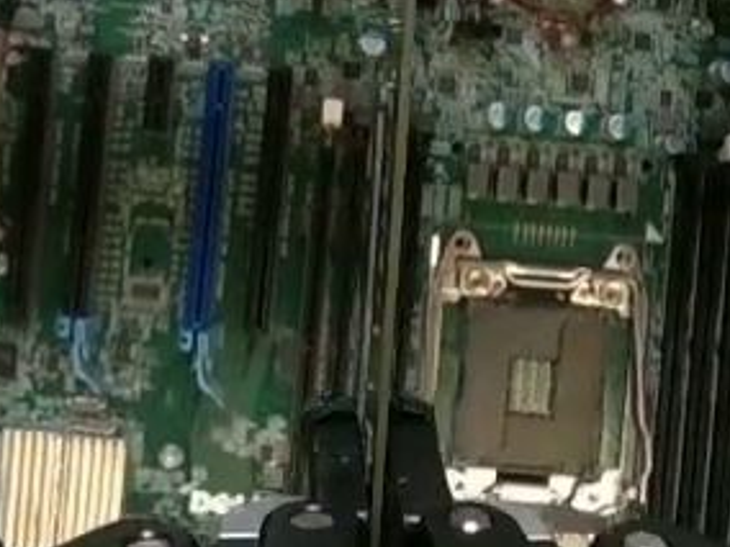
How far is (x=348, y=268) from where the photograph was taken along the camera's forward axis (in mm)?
348

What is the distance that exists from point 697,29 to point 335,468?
0.894ft

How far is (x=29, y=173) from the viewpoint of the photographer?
0.331m

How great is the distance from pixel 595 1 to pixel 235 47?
0.126m

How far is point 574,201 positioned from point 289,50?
0.362 ft

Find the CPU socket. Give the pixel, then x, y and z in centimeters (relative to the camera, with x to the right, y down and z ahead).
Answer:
(528, 389), at (5.5, 3.9, 35.8)

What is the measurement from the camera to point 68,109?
338mm

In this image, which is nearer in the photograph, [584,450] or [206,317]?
[206,317]

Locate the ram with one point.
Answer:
[391, 196]

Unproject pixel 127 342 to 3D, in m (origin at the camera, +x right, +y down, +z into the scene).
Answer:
(-0.082, 0.023, 0.347)

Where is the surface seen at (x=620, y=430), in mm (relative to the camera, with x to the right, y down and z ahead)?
(87, 53, 363)

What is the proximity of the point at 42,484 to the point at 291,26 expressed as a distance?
17.7 centimetres

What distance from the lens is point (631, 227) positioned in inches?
14.09

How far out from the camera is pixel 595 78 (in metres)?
0.353

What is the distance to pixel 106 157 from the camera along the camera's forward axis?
13.38 inches

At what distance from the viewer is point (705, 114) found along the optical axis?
35.7 centimetres

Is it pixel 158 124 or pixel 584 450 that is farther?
pixel 584 450

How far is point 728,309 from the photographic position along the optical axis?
361 millimetres
